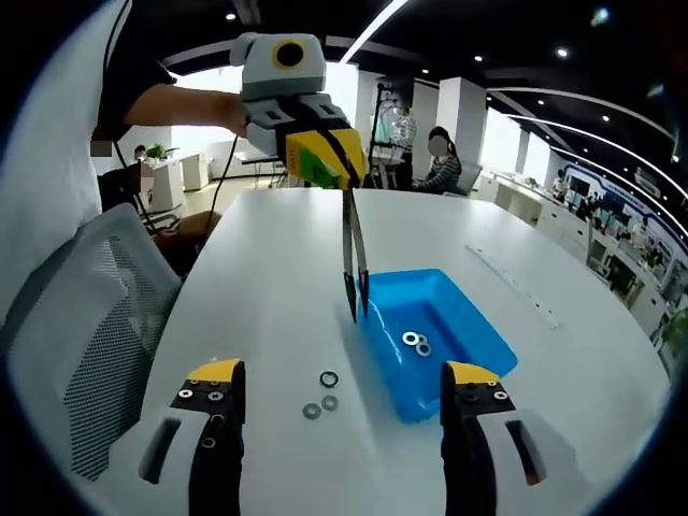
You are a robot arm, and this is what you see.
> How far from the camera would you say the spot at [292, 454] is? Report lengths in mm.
129 millimeters
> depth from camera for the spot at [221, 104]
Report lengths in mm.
186 millimeters
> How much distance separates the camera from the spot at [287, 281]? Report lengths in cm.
32 centimeters
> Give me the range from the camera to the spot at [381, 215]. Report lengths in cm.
59 centimeters
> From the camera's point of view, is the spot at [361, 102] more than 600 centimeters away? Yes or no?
No
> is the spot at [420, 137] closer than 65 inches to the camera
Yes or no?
No
